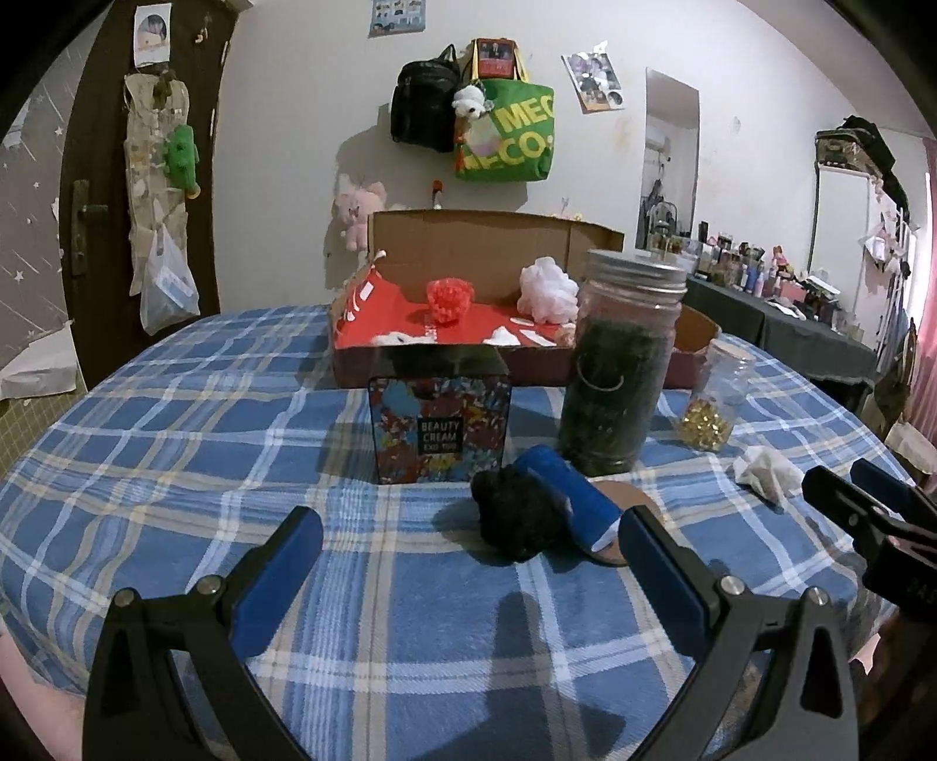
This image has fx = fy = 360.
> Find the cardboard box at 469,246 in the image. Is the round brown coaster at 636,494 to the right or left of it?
right
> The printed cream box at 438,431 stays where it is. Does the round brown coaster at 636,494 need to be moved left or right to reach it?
left
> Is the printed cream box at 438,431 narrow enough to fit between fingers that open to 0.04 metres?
nope
